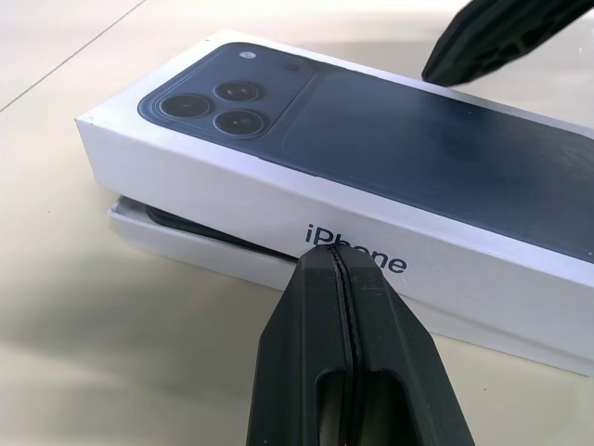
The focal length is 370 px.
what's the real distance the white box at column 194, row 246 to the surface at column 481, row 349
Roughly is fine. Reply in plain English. I'd say 10cm.
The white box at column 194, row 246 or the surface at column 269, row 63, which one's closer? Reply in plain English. The white box at column 194, row 246, by the look of it.
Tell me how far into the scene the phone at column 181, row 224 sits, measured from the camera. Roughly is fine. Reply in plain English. 12cm or so.
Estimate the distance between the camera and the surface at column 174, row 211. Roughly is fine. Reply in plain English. 11cm.
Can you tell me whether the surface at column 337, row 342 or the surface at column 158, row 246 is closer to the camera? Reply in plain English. I'd say the surface at column 337, row 342.
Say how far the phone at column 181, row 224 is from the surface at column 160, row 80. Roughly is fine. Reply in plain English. That's roughly 5cm.
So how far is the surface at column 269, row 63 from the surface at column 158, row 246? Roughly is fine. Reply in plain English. Estimated: 8cm.
